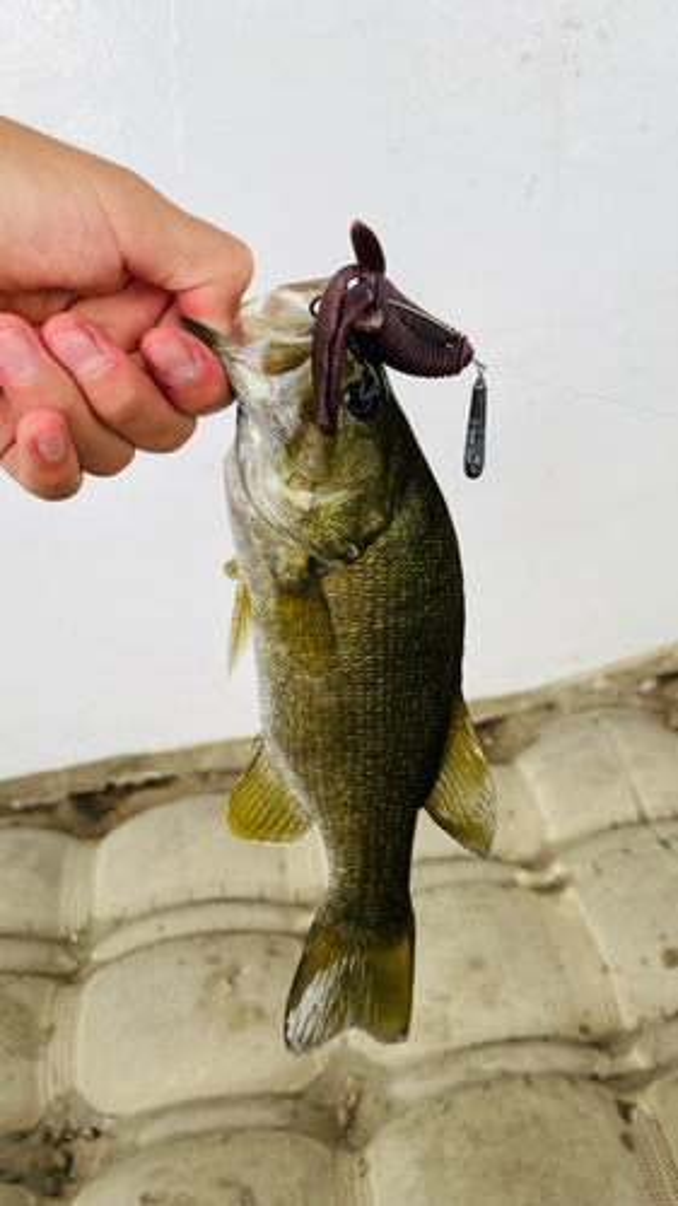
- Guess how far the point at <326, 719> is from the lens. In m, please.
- It's about 0.332 m away.
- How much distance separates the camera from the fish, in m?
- About 0.322 m from the camera.
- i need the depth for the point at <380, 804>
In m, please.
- 0.345 m or so.
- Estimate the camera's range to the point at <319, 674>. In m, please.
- It's roughly 0.327 m from the lens.
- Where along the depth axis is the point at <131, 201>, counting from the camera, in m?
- Depth: 0.308 m.
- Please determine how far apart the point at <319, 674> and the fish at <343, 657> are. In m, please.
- Around 0.009 m.
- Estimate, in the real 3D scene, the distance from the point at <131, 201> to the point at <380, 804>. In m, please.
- It's about 0.173 m.
